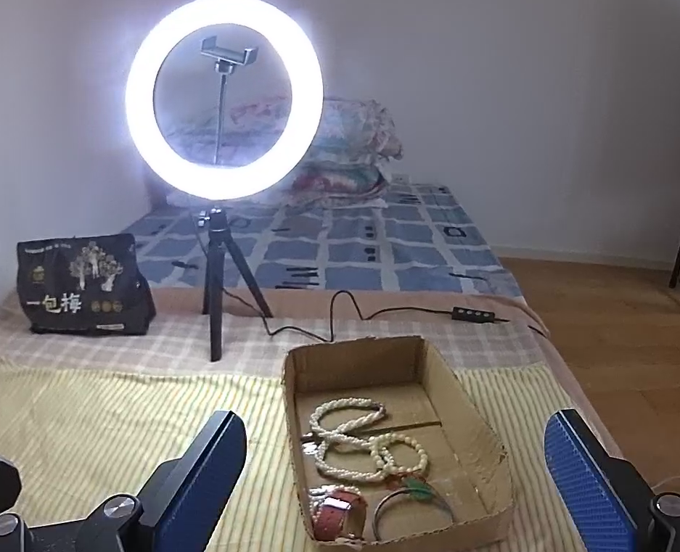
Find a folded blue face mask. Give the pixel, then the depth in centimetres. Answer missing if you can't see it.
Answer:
missing
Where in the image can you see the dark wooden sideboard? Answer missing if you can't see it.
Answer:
missing
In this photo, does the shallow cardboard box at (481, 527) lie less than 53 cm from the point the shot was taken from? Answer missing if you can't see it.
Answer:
Yes.
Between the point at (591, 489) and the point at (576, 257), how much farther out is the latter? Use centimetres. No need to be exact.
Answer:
175 cm.
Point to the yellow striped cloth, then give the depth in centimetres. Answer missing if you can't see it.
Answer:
(78, 415), 46 cm
